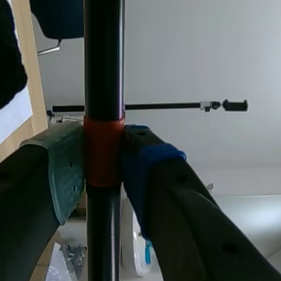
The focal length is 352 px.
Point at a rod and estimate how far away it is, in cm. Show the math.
Position in the image: (105, 22)
Endpoints: (83, 129), (123, 129)
Apparent span = 123 - 83 = 40 px
True span ~ 1.3 cm
Depth = focal length * true span / apparent span = 352 * 1.3 / 40 = 11.4 cm
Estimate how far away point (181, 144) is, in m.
2.423
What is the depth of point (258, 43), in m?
1.607
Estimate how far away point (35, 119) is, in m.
0.629
